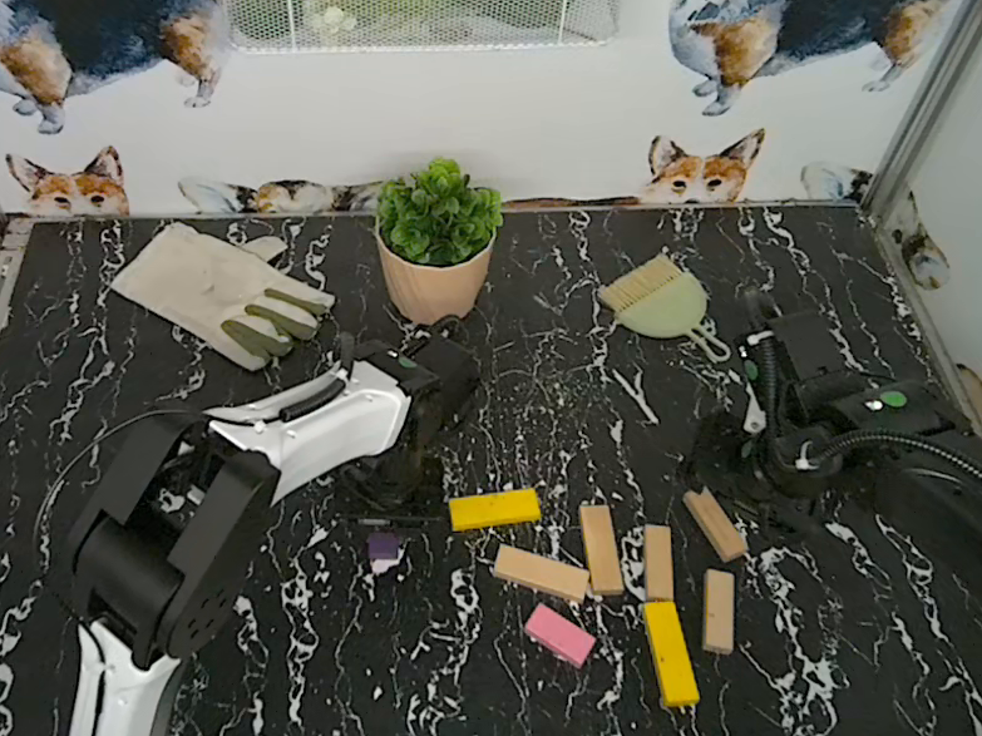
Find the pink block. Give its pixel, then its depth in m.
(554, 633), 0.876 m
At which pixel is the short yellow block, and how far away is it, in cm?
(483, 510), 95.7 cm
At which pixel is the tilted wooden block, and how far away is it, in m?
(568, 578), 0.913 m
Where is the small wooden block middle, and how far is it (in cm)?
(657, 542), 93.5 cm
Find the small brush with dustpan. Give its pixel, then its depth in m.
(660, 299), 1.142 m
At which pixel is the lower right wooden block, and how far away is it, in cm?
(721, 586), 90.8 cm
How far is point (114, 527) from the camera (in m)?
0.55
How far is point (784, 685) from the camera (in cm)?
85.4
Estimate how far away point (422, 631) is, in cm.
88.9
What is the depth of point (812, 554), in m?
0.94
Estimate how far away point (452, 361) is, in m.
0.82
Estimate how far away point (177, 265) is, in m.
1.18
